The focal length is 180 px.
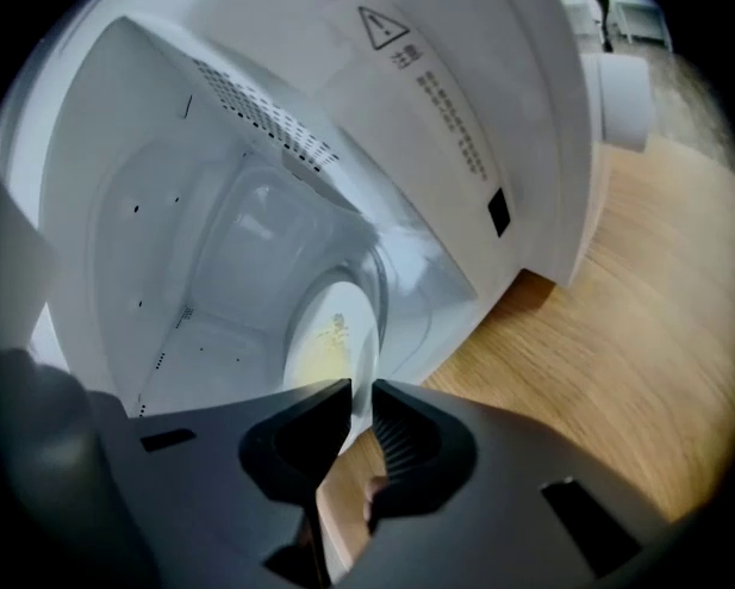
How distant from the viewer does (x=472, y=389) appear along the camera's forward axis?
0.110 meters

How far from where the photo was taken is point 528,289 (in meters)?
0.105

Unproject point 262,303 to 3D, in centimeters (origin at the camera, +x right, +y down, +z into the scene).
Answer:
(-18.4, 1.6, 28.7)

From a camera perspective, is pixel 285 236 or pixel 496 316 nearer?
pixel 496 316

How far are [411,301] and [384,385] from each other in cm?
5.8

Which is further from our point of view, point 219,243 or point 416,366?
point 219,243

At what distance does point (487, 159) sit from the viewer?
1.91 inches

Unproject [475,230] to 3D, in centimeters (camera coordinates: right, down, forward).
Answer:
(4.5, -2.6, 6.6)

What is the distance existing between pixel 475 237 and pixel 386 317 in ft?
0.290

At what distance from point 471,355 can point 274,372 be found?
259mm

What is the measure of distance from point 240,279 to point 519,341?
0.361 m

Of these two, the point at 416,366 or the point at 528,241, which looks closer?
the point at 528,241

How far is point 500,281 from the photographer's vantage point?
0.096m

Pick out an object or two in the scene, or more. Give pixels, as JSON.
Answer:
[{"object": "table", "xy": [600, 349]}, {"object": "white microwave", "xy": [435, 123]}]

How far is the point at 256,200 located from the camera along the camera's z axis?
0.215m

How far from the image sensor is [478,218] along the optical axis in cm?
6.3

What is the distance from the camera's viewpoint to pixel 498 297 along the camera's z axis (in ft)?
0.347

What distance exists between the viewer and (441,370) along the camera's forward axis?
133 millimetres
